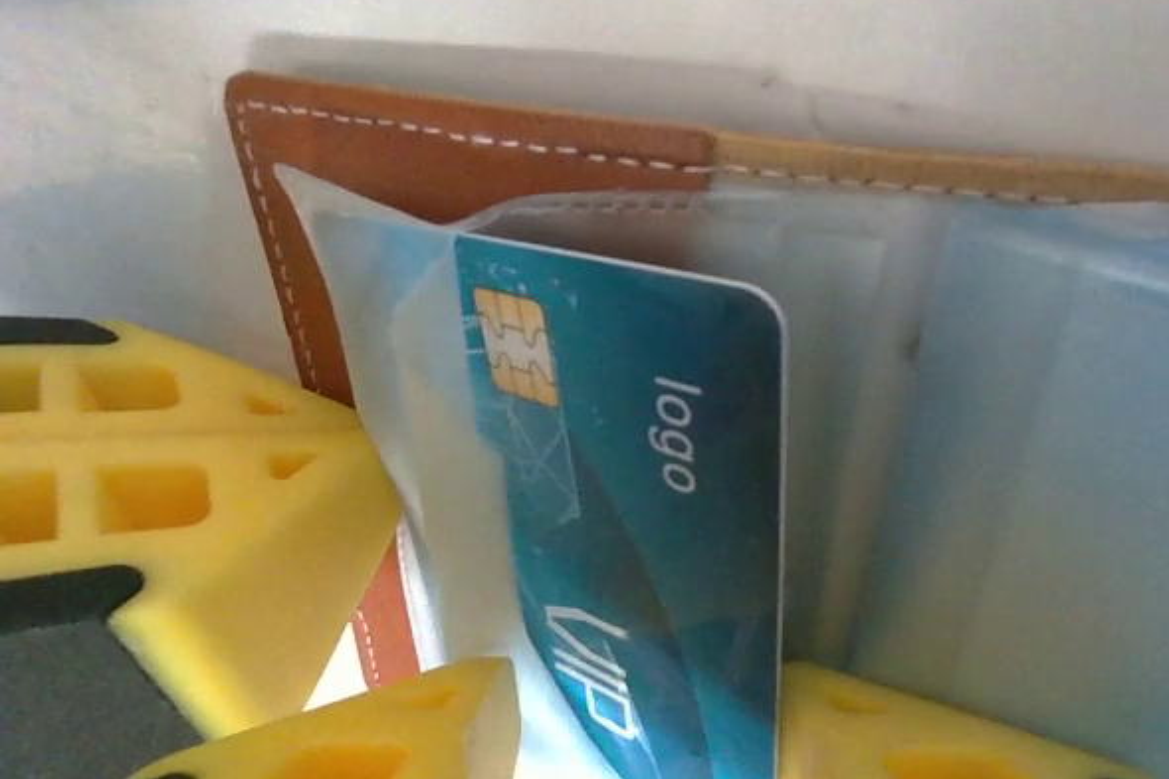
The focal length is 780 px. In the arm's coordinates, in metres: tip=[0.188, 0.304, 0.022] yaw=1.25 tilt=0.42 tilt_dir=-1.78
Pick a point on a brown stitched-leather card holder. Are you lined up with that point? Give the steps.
Brown stitched-leather card holder: at (456, 139)
Where the gripper would land: (641, 694)
Offset right in the image ≈ -0.022 m
Offset up in the image ≈ 0.062 m
Image right, in the arm's axes = (cos(yaw), sin(yaw)) = (cos(1.25), sin(1.25)) = (0.315, 0.949)
Image up, in the arm's axes = (-sin(yaw), cos(yaw)) = (-0.949, 0.315)
Move = offset right · image right + offset up · image up = -0.022 · (0.315, 0.949) + 0.062 · (-0.949, 0.315) = (-0.066, -0.001) m
Target = tip + move = (0.188, 0.304) + (-0.066, -0.001) = (0.122, 0.303) m
Distance to move = √((-0.066)² + (-0.001)²) = 0.066 m
Lined up (within 0.02 m)? 0.066 ≥ 0.02, so no
